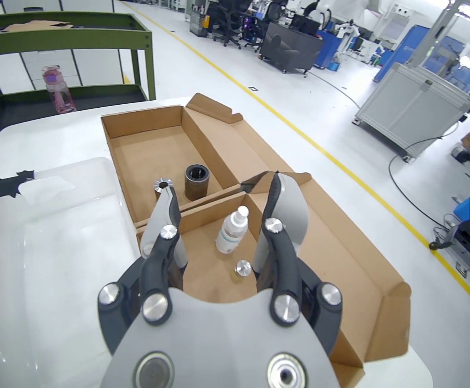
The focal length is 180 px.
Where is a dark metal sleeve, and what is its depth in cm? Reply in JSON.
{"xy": [196, 179], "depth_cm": 35.3}
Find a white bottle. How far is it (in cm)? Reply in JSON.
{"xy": [230, 231], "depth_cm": 27.5}
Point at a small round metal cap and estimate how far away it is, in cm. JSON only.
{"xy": [243, 268], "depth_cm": 28.5}
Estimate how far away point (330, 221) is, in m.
0.447
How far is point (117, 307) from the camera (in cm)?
6.3
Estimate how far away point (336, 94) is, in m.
3.137
